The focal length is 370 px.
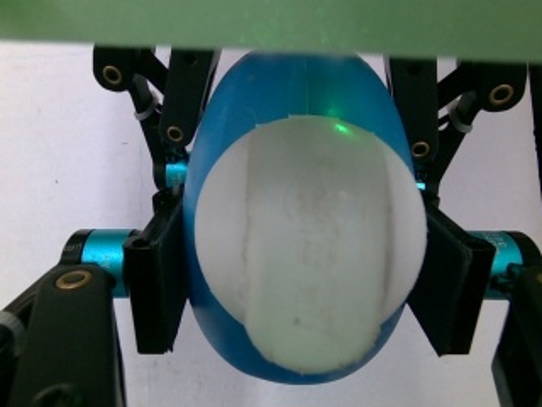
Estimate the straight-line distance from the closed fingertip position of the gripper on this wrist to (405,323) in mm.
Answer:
199

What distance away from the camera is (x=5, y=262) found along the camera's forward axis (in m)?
0.27

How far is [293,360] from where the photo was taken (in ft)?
0.20

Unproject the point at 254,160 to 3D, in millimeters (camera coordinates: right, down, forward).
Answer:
(-3, -8, 64)

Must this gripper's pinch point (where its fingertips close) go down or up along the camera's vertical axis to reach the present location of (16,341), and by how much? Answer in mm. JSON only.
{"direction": "down", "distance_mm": 17}

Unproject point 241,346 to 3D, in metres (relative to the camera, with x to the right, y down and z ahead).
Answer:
(-0.007, 0.034, 0.087)

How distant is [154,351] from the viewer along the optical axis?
8.2 cm

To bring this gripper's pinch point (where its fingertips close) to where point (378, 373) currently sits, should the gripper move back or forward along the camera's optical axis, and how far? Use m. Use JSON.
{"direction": "forward", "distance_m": 0.155}

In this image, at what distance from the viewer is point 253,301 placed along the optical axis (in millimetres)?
62

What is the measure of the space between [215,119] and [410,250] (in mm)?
50

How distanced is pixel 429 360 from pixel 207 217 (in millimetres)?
261

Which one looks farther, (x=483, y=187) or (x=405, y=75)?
(x=483, y=187)

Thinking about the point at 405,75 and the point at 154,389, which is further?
the point at 154,389

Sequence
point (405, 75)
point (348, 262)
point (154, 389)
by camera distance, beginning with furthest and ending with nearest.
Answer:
point (154, 389) > point (405, 75) > point (348, 262)

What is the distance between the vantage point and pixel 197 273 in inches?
3.46

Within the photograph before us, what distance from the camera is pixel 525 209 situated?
27.7cm

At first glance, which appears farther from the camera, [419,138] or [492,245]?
[419,138]

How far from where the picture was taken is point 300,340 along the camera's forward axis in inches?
2.43

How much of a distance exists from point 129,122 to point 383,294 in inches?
10.40

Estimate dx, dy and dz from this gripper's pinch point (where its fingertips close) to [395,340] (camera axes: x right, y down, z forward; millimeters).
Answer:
(85, 92, 156)

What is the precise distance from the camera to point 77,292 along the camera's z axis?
0.07 m

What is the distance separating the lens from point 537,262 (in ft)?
0.26

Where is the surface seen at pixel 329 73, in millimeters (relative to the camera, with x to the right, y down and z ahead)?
(13, -28, 81)

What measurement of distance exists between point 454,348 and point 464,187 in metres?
0.23

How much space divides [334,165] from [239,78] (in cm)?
3.7

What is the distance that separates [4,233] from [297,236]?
0.30 m

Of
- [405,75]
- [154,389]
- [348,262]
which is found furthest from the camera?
[154,389]
